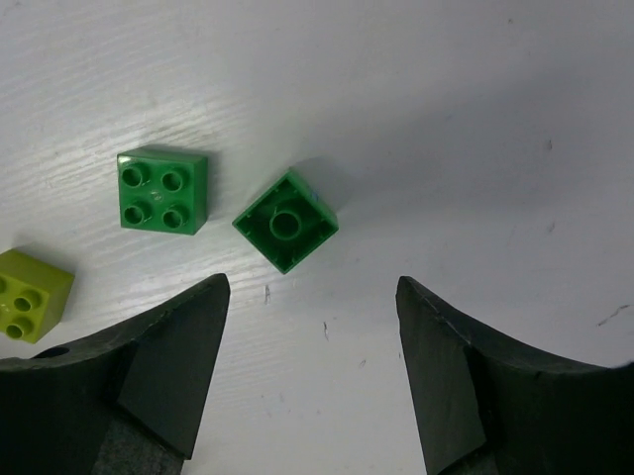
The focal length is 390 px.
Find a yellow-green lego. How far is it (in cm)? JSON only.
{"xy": [34, 287], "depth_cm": 17.5}
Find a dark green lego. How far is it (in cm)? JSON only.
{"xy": [161, 183], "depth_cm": 15.5}
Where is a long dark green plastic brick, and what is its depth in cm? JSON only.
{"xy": [289, 222], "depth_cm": 16.9}
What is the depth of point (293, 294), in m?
0.198
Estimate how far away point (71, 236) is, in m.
0.186
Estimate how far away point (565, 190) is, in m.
0.180
